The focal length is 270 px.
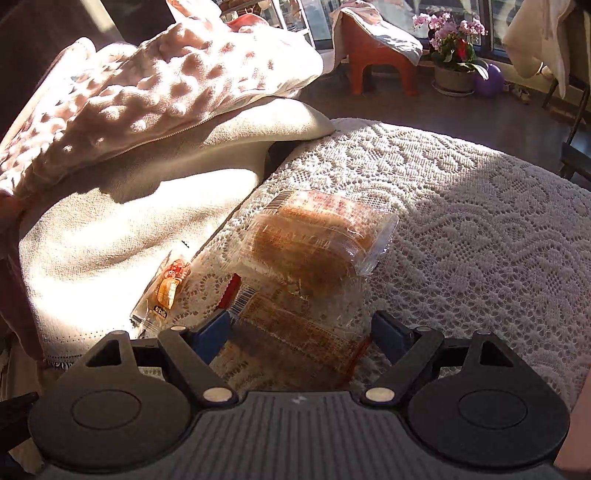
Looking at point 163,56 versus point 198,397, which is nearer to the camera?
point 198,397

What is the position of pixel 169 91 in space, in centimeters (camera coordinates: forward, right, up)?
(13.2, -7.8, 9.5)

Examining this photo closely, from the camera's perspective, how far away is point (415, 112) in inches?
47.79

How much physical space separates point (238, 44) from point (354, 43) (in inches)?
56.10

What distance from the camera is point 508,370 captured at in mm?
54

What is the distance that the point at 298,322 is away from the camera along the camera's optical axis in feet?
0.571

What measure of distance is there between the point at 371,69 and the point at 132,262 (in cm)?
174.4

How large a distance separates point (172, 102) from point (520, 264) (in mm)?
252

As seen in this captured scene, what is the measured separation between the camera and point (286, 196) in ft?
0.651

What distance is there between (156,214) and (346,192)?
155 millimetres

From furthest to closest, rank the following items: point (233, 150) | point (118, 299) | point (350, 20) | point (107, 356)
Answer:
point (350, 20)
point (233, 150)
point (118, 299)
point (107, 356)

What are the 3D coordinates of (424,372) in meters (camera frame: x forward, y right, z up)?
(0.065, 0.035, -0.034)

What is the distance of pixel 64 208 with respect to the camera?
13.3 cm

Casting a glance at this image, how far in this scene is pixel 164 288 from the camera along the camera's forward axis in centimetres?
19.4

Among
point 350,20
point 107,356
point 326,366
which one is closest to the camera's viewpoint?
point 107,356

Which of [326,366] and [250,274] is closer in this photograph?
[326,366]

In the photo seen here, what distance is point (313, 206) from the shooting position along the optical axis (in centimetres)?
18.4

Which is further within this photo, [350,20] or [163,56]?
[350,20]

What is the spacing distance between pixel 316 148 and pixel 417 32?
66.68 inches

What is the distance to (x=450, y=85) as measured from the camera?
119.0cm

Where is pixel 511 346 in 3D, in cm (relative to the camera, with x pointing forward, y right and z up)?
(12.2, 12.9, -5.9)

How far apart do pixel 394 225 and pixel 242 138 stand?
5.55 inches

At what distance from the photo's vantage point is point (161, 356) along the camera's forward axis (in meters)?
0.074
